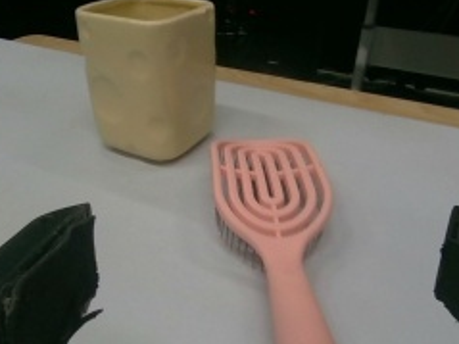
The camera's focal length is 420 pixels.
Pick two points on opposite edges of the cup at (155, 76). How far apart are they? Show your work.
Actual size ≈ 9.7 cm
Edge pixels: (87, 76), (214, 76)
Apparent size = 214 - 87 = 127 px
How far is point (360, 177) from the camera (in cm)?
32.7
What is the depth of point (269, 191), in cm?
26.5
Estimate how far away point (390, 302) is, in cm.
22.8
